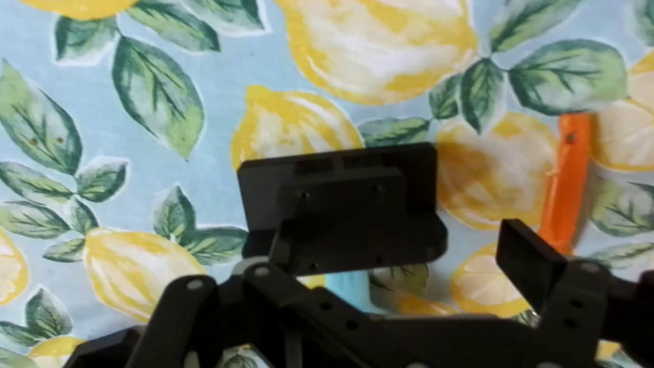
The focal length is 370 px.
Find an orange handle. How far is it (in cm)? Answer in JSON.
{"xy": [568, 179], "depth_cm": 19.8}
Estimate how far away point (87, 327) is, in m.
0.241
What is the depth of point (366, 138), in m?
0.188
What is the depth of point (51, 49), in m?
0.160
